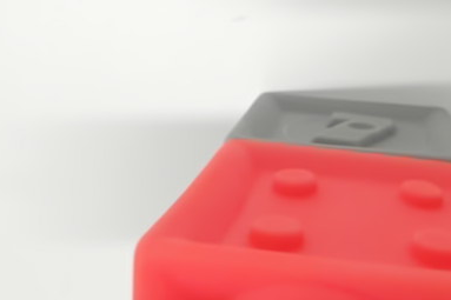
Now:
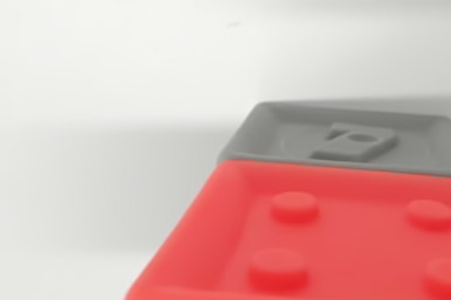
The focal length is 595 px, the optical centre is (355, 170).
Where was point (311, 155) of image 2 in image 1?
[312, 140]
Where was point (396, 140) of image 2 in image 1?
[393, 129]
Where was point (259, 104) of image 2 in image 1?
[263, 94]
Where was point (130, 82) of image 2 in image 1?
[135, 74]
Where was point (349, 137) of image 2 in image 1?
[348, 124]
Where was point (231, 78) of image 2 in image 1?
[234, 69]
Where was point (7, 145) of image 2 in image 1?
[15, 135]
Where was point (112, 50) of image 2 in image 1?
[118, 42]
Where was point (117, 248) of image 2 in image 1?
[122, 236]
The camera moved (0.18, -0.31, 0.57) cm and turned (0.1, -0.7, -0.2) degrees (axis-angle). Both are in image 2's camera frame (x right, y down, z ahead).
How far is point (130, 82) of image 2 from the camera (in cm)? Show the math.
Match in image 1: (135, 74)
Lens distortion: small
Corrected for the turn = (135, 74) rotated by (-0.1, 0.7, 0.2) degrees = (144, 75)
Disparity in x = 144 - 130 = 14 px
Pixels from centre = 144 - 355 = -211 px
Depth = (focal length * move right - pixels from centre * move ahead) / disparity = (595 * 0.18 - (-211) * 0.57) / 14 = (107.1 - (-120.27)) / 14 = 227.37 / 14 = 16.2 cm
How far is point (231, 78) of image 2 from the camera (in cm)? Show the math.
Match in image 1: (234, 69)
Lens distortion: small
Corrected for the turn = (234, 69) rotated by (-0.1, 0.7, 0.2) degrees = (242, 70)
Disparity in x = 242 - 231 = 11 px
Pixels from centre = 242 - 355 = -113 px
Depth = (focal length * move right - pixels from centre * move ahead) / disparity = (595 * 0.18 - (-113) * 0.57) / 11 = (107.1 - (-64.41)) / 11 = 171.51 / 11 = 15.6 cm
